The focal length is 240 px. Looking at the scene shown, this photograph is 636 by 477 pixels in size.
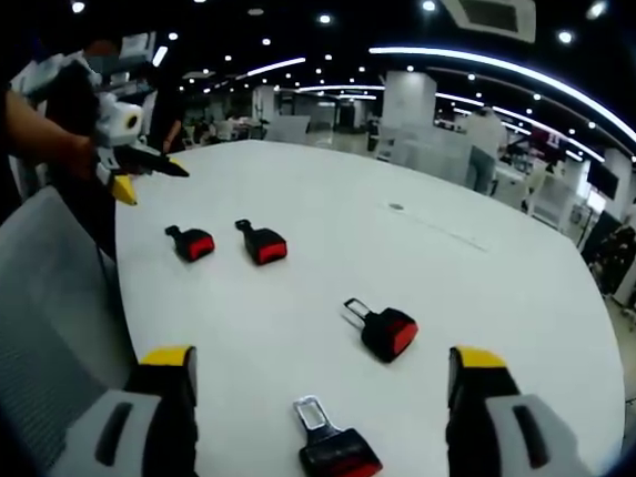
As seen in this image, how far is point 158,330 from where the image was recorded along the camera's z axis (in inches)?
8.15

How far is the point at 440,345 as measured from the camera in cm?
22.0

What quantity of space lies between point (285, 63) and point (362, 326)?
6.520 meters

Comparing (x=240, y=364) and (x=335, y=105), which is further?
(x=335, y=105)

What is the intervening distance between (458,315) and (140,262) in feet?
1.622

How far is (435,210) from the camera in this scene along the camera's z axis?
602 millimetres

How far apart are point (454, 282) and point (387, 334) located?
0.194 metres

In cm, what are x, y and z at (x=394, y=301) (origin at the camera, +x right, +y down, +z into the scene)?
(10.0, 8.1, 28.5)

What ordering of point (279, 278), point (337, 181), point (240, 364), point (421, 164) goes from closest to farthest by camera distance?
1. point (240, 364)
2. point (279, 278)
3. point (337, 181)
4. point (421, 164)

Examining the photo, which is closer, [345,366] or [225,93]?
[345,366]

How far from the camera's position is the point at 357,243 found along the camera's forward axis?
0.406 meters

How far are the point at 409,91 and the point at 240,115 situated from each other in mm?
4369

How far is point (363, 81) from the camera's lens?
5.116m

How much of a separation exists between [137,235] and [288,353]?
1.327ft

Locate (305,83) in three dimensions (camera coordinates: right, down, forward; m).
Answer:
(-0.317, -4.335, 5.503)

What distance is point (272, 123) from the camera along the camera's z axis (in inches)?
69.09

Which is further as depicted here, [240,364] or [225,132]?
[225,132]

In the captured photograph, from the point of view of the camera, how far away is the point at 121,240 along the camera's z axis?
14.21 inches

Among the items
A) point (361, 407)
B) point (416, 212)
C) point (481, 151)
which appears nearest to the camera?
point (361, 407)

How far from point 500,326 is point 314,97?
672.7 centimetres

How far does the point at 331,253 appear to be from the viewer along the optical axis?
37.3 centimetres

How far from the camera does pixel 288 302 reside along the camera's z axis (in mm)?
273

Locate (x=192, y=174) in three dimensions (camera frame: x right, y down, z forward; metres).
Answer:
(-0.483, -0.252, 0.790)
